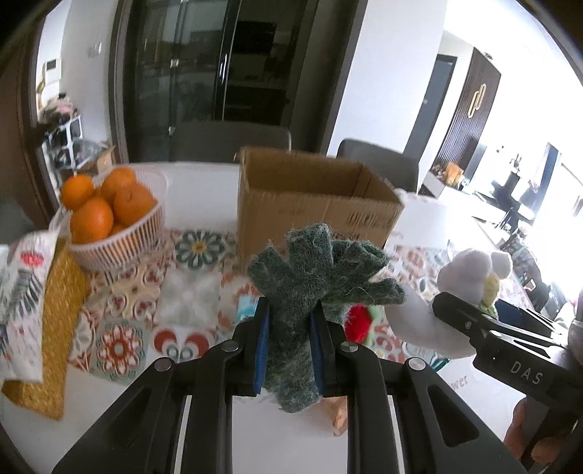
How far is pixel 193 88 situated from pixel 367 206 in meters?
1.46

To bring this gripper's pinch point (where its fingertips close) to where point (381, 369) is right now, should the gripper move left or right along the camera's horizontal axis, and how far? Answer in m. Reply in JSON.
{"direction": "right", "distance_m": 0.031}

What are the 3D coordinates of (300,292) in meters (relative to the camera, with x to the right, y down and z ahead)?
(0.006, 0.022, 0.106)

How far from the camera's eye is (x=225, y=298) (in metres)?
0.31

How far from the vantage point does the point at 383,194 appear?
35.1cm

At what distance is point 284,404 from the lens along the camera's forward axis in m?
0.12

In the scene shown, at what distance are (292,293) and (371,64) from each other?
5.024ft

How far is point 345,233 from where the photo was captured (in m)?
0.31

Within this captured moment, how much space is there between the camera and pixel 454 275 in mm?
126

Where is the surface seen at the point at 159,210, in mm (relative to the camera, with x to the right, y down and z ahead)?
(-219, -63, 330)

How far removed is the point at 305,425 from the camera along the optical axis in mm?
205

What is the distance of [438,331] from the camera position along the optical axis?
0.12m

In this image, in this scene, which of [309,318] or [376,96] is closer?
[309,318]

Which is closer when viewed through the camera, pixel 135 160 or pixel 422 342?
pixel 422 342

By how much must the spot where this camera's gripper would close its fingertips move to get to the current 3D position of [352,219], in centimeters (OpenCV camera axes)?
(8.6, -7.3, 16.4)

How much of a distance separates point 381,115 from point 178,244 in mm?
1494

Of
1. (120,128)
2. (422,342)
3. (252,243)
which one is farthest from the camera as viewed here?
(120,128)

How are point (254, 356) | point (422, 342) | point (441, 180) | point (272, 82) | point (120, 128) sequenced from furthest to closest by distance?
point (272, 82)
point (441, 180)
point (120, 128)
point (422, 342)
point (254, 356)

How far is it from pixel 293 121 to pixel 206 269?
4.886 feet

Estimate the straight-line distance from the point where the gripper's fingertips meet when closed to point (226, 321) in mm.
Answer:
191

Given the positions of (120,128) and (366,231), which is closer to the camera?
(366,231)

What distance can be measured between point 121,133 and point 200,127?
1210 mm

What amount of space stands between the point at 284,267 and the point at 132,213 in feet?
0.95

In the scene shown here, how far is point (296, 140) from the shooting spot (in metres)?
1.58

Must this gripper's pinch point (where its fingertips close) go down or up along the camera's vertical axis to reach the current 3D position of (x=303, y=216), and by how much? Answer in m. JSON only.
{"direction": "up", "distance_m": 0.074}

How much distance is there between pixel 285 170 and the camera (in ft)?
1.23

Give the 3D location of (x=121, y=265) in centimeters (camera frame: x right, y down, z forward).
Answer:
(-28.1, 3.0, 29.9)
